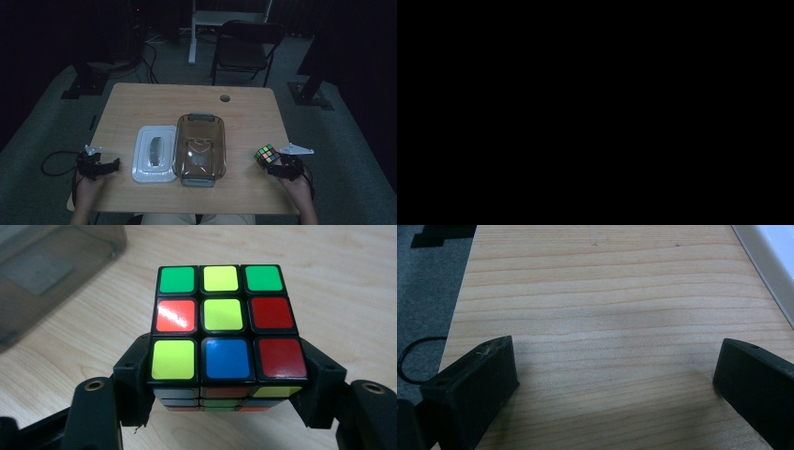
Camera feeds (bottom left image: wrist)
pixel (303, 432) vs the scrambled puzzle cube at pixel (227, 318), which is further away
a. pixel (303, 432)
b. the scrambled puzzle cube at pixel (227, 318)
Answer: a.
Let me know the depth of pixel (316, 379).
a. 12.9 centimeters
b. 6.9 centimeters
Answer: b.
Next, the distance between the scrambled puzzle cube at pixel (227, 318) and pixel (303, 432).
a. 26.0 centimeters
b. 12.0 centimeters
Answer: b.
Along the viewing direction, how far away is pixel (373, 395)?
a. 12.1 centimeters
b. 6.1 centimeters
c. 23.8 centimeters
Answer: b.
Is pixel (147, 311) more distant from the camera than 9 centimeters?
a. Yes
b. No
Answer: a.
